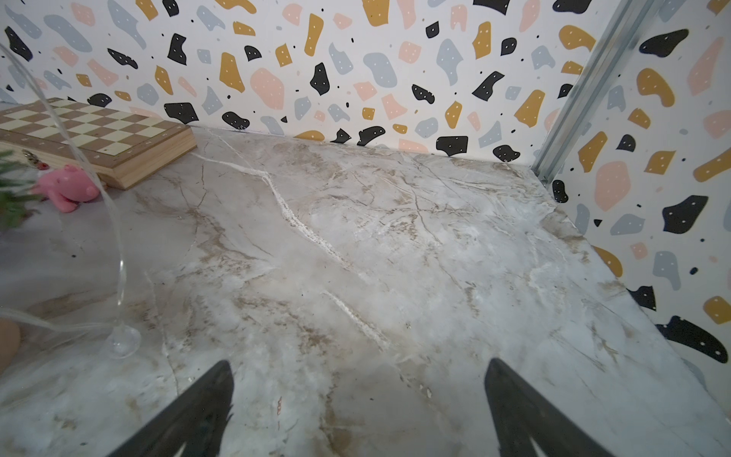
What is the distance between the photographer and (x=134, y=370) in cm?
16.9

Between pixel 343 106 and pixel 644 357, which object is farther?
pixel 343 106

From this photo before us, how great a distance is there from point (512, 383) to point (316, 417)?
12.6 centimetres

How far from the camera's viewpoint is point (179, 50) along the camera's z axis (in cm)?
41.1

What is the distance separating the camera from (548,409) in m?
0.069

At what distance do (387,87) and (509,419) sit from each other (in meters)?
0.432

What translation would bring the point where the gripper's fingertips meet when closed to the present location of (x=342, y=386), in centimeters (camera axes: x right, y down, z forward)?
(-1.2, 4.9, 7.7)

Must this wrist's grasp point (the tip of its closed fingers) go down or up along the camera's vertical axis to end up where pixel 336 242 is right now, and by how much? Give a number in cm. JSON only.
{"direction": "up", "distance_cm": 3.5}

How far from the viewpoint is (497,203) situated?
1.134ft

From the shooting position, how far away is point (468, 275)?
252 mm

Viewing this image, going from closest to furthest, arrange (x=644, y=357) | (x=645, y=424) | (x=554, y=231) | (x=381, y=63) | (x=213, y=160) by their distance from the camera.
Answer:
(x=645, y=424) < (x=644, y=357) < (x=554, y=231) < (x=213, y=160) < (x=381, y=63)

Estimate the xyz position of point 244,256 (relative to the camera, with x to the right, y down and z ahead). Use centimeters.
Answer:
(-11.0, 2.6, 24.6)

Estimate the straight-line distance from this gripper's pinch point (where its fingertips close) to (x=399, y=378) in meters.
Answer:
0.101

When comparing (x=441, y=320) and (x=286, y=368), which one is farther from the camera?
(x=441, y=320)

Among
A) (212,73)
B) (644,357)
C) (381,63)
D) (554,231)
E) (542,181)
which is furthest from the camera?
(542,181)

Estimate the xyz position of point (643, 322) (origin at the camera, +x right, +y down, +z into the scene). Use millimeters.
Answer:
(255, 80, 230)

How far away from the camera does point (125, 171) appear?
29.3cm

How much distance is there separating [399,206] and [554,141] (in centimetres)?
31.8

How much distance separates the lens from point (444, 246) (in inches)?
10.97

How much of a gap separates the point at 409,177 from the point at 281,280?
235 millimetres

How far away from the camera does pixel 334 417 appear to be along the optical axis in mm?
160

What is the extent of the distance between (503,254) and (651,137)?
0.240 metres

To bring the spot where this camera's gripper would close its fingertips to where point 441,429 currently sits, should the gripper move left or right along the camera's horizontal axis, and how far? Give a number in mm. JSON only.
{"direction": "right", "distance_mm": 51}

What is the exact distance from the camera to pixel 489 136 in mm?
452

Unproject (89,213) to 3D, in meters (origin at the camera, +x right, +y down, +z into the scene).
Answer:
(-0.283, -0.014, 0.267)

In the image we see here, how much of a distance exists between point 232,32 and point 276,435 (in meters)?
0.483

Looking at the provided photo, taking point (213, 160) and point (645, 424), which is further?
point (213, 160)
